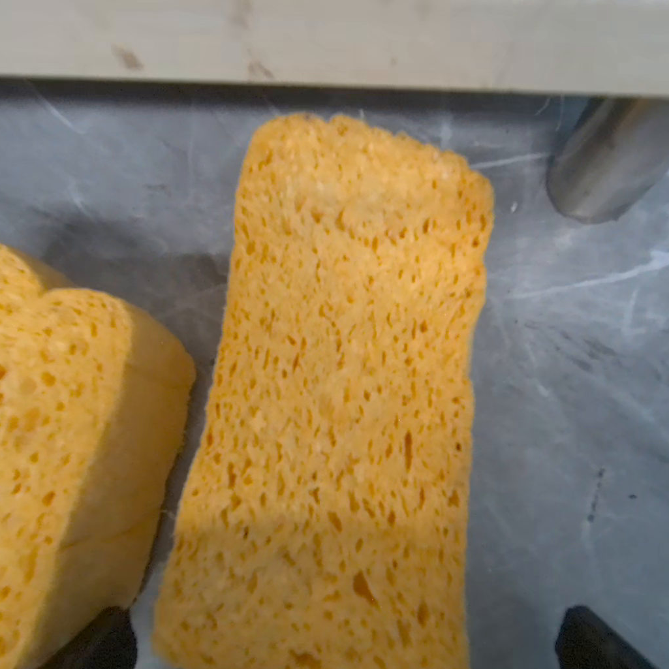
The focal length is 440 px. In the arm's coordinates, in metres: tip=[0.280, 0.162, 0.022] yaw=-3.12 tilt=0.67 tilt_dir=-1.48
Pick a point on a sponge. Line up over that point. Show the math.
Sponge: at (312, 577)
Where the gripper would land: (347, 629)
Error right in the picture ≈ -0.006 m
Error up in the picture ≈ 0.013 m
Picture right, in the arm's axes = (cos(yaw), sin(yaw)) = (cos(-3.12), sin(-3.12)) = (-1.000, -0.022)
Picture up, in the arm's axes = (-sin(yaw), cos(yaw)) = (0.022, -1.000)
Move = error right · picture right + error up · picture up = -0.006 · (-1.000, -0.022) + 0.013 · (0.022, -1.000) = (0.006, -0.013) m
New position = tip + move = (0.280, 0.162) + (0.006, -0.013) = (0.286, 0.149) m
Length of the move = √(0.006² + (-0.013)²) = 0.014 m
Lined up before the move (within 0.02 m)? 0.014 < 0.02, so yes
